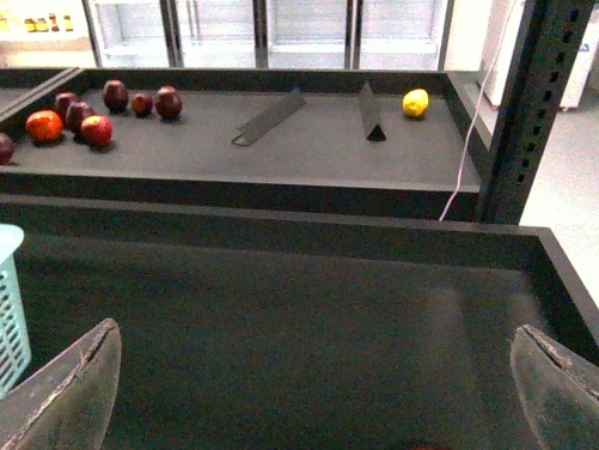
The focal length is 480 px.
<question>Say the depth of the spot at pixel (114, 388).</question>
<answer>Depth: 0.092 m.</answer>
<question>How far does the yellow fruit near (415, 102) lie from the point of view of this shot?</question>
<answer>1.326 m.</answer>
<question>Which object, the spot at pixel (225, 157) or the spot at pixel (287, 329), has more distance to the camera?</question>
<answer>The spot at pixel (225, 157) lies farther out.</answer>
